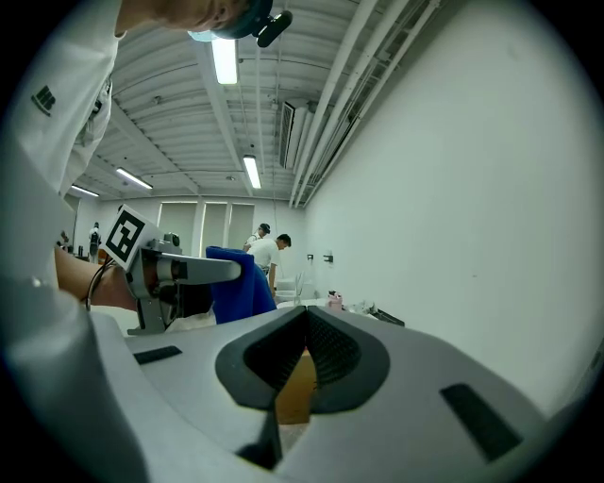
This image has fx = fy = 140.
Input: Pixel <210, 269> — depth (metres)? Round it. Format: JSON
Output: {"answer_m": 0.14}
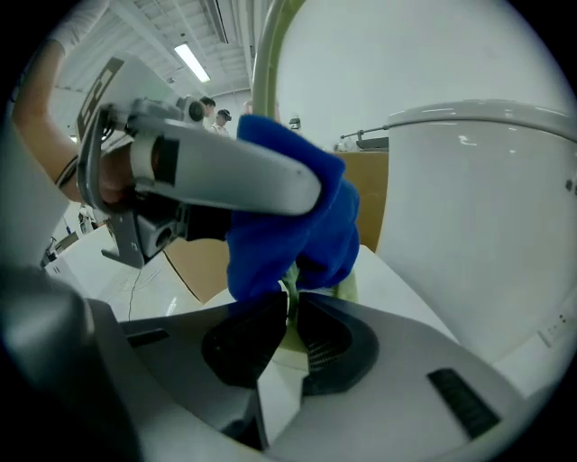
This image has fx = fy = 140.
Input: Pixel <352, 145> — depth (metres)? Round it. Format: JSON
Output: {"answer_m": 0.39}
